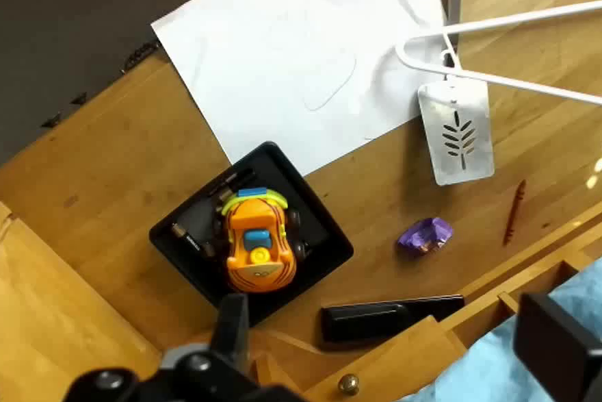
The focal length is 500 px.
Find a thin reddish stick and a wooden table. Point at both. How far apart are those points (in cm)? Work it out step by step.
Thin reddish stick: at (513, 211), depth ≈ 65.6 cm
Wooden table: at (117, 164), depth ≈ 55.1 cm
Gap in the image plane ≈ 48.3 cm
Depth gap = 65.6 - 55.1 = 10.5 cm
Total distance = √(gap in the image plane² + depth gap²) = √(48.3² + 10.5²) = 49.4 cm
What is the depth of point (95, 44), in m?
1.173
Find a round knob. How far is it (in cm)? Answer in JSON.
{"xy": [349, 384], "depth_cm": 48.2}
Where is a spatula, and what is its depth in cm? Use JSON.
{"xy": [437, 135], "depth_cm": 56.9}
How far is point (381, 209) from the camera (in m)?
0.628
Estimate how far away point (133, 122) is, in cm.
53.5
